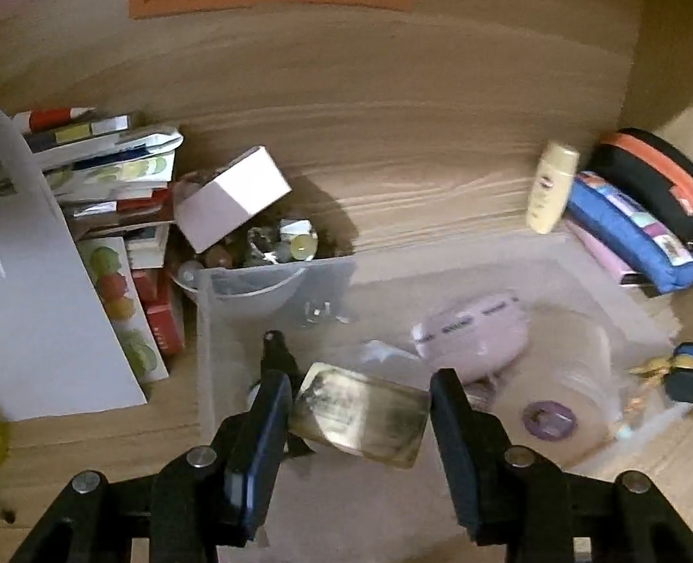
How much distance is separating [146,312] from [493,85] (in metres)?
0.337

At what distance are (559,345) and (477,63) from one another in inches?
10.14

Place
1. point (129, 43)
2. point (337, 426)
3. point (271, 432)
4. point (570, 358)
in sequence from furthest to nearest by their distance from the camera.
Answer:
point (129, 43) → point (570, 358) → point (337, 426) → point (271, 432)

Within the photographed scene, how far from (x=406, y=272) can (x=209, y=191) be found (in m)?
0.131

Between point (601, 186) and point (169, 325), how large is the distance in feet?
1.370

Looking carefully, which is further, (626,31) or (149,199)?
(626,31)

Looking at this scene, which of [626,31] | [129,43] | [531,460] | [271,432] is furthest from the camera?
[626,31]

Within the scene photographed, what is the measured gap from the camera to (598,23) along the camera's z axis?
0.301 meters

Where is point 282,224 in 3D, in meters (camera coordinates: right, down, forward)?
(-0.045, -0.040, 0.277)

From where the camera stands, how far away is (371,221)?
36.9 centimetres

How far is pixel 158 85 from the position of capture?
23.1cm

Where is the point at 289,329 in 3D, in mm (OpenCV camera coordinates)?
(-37, 31, 255)

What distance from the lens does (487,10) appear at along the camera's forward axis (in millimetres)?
271

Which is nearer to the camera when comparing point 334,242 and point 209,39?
point 209,39

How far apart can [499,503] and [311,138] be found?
0.288m

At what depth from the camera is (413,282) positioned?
270mm

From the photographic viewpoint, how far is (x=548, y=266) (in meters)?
0.275

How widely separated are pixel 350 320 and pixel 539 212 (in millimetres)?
255

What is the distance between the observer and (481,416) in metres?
0.090

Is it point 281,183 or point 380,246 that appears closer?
point 281,183

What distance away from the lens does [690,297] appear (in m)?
0.330

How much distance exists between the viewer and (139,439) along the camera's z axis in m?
0.207

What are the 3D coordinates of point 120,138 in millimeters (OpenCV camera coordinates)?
(-126, -79, 188)
